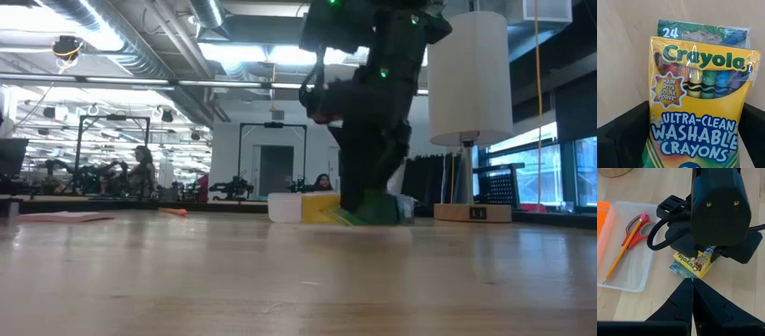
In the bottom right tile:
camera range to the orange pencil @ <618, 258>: 40.9 cm.
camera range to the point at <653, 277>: 39.8 cm.
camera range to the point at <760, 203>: 44.9 cm.
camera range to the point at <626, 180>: 53.0 cm.
